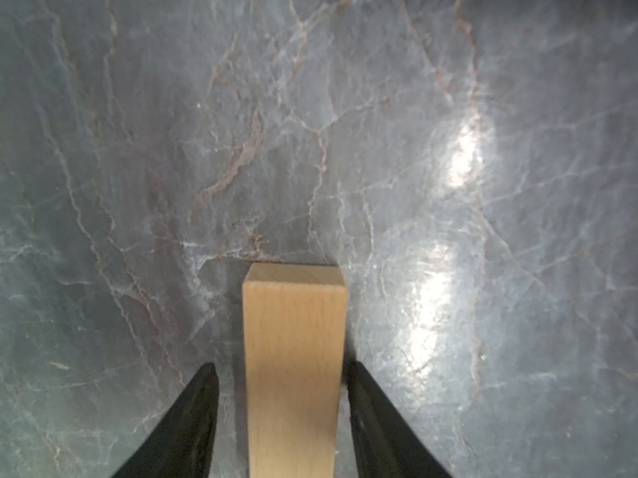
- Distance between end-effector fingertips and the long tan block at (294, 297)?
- About 0.039m.
